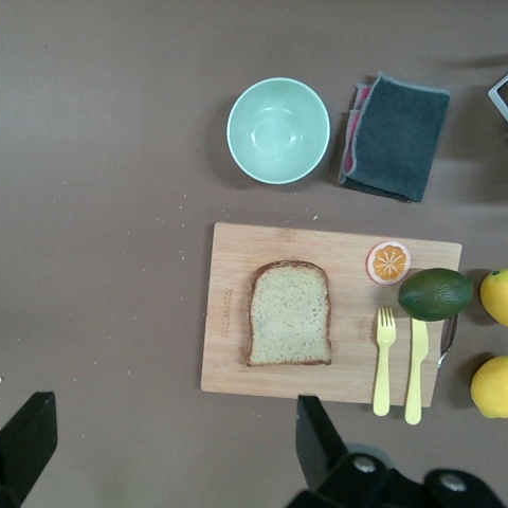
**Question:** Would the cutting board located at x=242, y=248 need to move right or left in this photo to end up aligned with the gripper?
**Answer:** Left.

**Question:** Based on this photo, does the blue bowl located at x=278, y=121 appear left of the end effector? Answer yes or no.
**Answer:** No.

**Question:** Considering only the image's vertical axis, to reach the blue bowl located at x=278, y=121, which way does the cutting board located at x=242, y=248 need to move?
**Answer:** Up.

